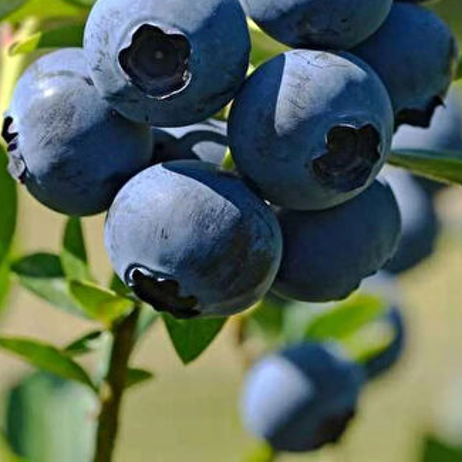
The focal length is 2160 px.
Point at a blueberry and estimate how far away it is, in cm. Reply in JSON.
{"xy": [192, 240], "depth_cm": 19.5}
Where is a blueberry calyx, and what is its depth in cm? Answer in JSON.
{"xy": [161, 293], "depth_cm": 19.8}
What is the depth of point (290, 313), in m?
0.294
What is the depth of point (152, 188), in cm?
19.6
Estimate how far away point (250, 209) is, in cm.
19.7
